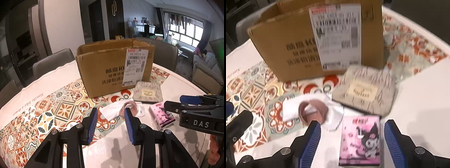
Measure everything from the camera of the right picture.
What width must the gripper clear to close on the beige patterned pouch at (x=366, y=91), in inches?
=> 3.9 inches, roughly.
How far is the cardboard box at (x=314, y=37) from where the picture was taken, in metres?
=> The cardboard box at (x=314, y=37) sits about 0.210 metres away.
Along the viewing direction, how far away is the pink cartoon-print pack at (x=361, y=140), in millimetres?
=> It's roughly 171 millimetres from the lens.
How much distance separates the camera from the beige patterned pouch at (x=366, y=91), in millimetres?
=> 233 millimetres, roughly.
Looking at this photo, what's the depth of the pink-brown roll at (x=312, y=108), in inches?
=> It's about 9.0 inches away.
